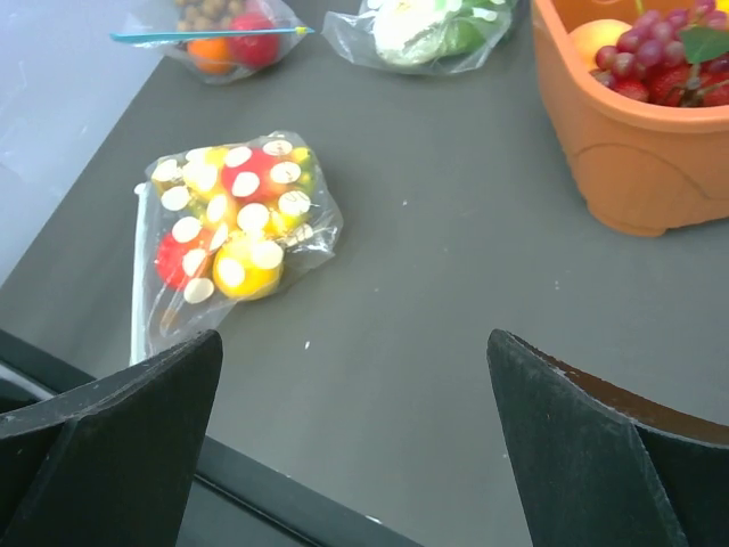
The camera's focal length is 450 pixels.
Q: Which way should the end effector shift to line up with the bag seen at x=236, y=219, left or right?
Options: right | left
A: left
Q: How far forward until the jaws are level with the bag seen at x=236, y=219?
Options: 3.7 in | 5.9 in | 9.4 in
A: 9.4 in
